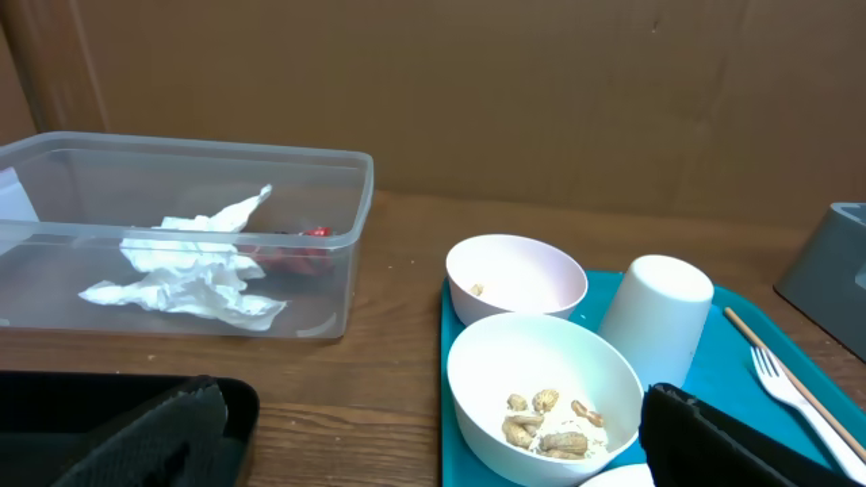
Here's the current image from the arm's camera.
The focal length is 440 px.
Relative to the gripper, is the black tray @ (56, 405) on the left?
yep

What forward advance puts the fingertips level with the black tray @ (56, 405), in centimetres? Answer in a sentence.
Only counting the approach direction, the black tray @ (56, 405) is forward of the fingertip plane by 11.3 centimetres.

